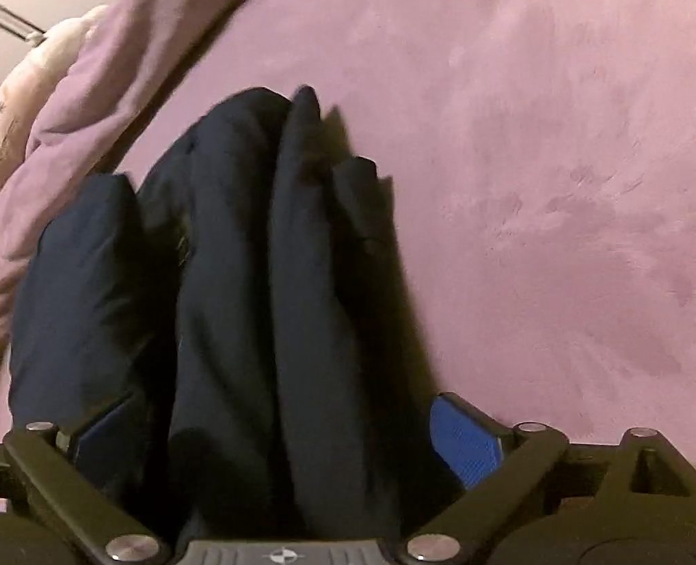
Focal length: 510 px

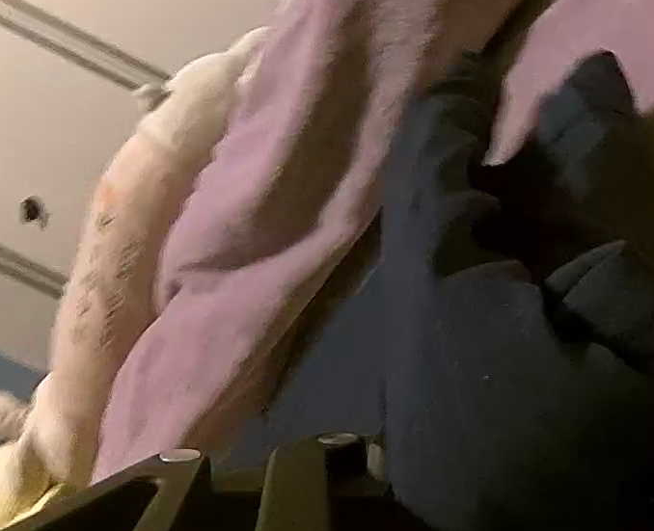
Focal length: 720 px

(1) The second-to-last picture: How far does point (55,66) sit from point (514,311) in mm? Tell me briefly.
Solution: Around 887 mm, point to point.
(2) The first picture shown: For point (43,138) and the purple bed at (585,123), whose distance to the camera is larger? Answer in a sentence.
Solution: Point (43,138) is more distant.
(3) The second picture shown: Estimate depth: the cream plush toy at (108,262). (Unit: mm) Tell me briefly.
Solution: Maybe 765 mm.
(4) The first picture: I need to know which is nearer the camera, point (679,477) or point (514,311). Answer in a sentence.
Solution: Point (679,477) is closest.
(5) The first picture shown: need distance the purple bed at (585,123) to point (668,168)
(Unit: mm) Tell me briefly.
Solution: 43 mm
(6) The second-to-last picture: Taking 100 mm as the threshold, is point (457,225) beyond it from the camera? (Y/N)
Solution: Y
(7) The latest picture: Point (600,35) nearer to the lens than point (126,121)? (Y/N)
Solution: Y
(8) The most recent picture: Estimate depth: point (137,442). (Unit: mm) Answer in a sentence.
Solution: That's 728 mm.
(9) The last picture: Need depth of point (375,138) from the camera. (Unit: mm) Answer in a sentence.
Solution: Point (375,138) sits about 488 mm away.
